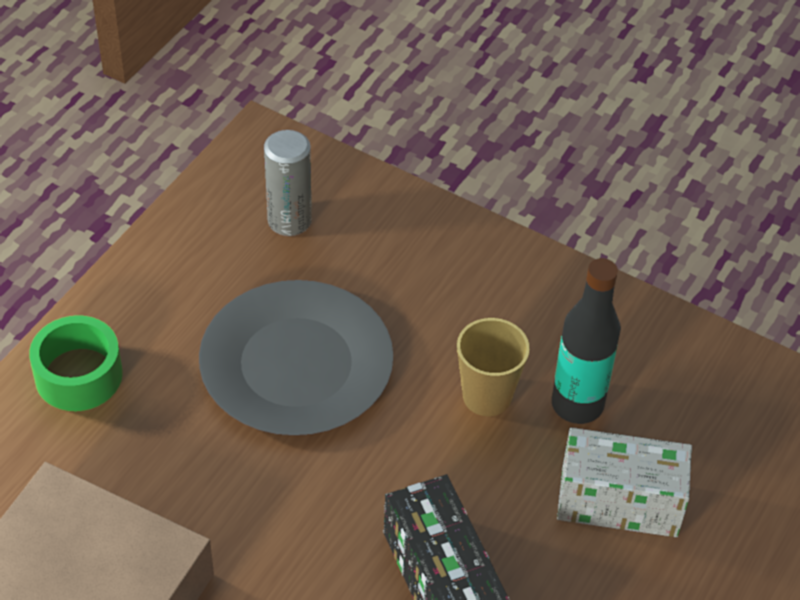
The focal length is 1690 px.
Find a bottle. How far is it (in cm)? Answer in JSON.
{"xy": [588, 348], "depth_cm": 177.0}
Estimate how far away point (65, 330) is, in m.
1.89
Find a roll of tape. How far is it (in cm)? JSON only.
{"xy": [68, 340], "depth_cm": 190.6}
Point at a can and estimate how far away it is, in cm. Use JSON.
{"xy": [288, 182], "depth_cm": 196.0}
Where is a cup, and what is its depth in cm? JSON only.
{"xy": [491, 355], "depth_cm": 188.5}
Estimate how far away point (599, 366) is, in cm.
179.6
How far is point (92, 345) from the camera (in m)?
1.91
